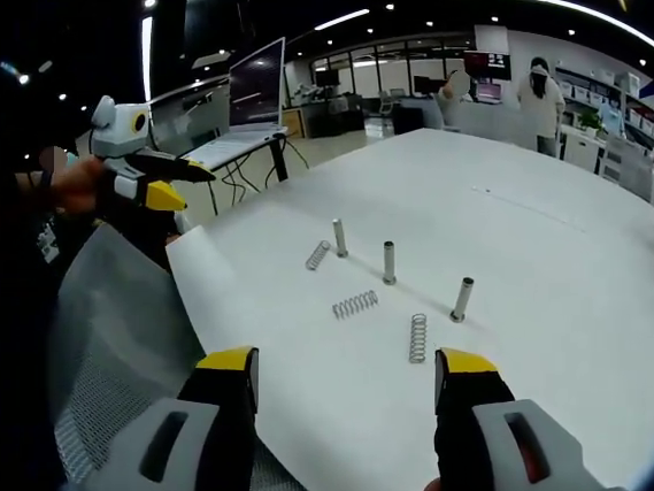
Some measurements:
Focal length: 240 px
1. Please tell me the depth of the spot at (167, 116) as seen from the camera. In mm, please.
4440 mm
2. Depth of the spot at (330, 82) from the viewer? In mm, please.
4259 mm
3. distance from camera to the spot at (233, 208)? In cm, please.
58.1 cm
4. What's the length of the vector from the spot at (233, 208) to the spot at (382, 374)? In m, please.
0.521 m
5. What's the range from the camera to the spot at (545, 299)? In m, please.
0.210 m
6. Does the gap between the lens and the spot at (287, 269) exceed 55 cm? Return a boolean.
False
